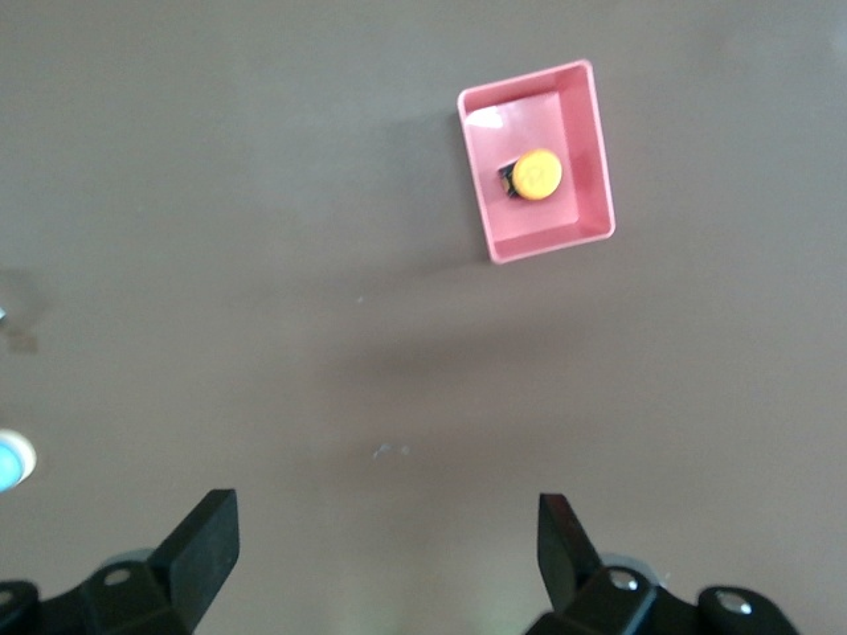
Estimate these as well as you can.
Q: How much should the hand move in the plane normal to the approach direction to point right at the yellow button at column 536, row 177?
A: 10.3 centimeters right and 14.5 centimeters up
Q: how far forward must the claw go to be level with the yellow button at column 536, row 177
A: approx. 27.3 centimeters
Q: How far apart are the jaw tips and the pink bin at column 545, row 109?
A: approx. 42.5 centimeters
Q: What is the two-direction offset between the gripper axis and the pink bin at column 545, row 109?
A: 12.6 centimeters right and 21.9 centimeters up
